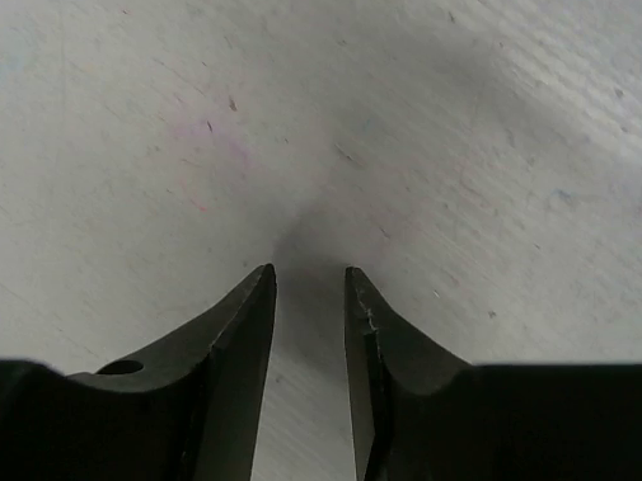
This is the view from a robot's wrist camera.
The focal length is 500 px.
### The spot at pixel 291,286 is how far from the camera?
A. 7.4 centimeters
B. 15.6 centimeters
B. 15.6 centimeters

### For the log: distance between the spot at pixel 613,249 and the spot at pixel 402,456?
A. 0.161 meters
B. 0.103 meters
B. 0.103 meters

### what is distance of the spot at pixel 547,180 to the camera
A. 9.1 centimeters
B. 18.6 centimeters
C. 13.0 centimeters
C. 13.0 centimeters

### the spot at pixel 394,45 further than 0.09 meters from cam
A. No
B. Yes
B. Yes

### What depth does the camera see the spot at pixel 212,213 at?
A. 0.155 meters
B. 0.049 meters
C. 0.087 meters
A. 0.155 meters

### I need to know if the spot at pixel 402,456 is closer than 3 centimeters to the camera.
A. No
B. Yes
A. No

